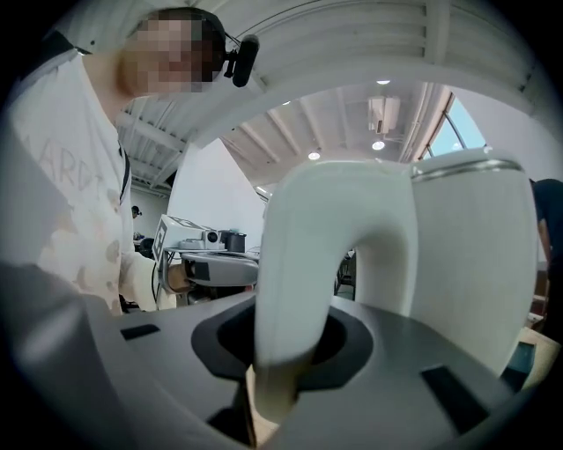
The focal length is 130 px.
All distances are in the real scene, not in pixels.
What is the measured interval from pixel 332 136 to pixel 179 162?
5.93 metres

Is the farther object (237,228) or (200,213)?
(237,228)

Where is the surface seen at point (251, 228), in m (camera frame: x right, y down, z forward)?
(-0.956, 0.113, 4.188)

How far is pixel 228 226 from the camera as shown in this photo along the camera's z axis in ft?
10.36

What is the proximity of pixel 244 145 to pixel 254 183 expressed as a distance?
235.2 cm

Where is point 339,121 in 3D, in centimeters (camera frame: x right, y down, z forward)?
(232.2, -418.1, 427.3)

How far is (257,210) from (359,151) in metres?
5.57

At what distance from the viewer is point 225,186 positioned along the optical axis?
307.0 cm

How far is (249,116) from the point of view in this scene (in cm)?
139.5

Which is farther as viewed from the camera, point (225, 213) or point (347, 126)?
point (347, 126)

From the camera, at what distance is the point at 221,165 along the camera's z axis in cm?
295.0

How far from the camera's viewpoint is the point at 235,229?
344.5 cm

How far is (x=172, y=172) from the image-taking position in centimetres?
256.9

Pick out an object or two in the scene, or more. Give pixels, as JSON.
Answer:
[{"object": "thick curved handle", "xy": [299, 263]}]

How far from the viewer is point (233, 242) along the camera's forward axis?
2938mm

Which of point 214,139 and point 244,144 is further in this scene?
point 244,144

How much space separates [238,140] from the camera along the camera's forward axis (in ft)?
18.86

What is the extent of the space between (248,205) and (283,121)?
4.00 metres
